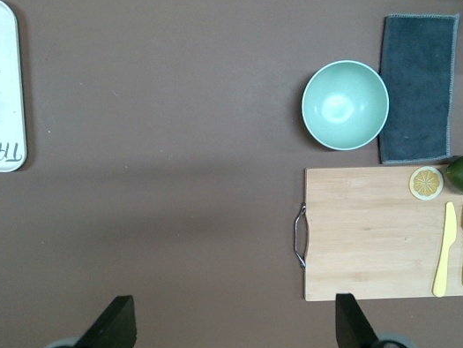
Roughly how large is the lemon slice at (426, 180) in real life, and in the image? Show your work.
Actual span ≈ 5.7 cm
Edges: (426, 166), (426, 200)
Apparent span = 200 - 166 = 34 px
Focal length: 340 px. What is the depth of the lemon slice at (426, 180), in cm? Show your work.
Depth = focal length × actual span / apparent span = 340 × 5.7 / 34 = 57.0 cm
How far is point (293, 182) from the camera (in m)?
0.579
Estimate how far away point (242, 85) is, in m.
0.553
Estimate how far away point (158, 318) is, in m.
0.606
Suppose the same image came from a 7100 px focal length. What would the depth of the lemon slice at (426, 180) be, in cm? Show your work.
Depth = focal length × actual span / apparent span = 7100 × 5.7 / 34 = 1190.3 cm
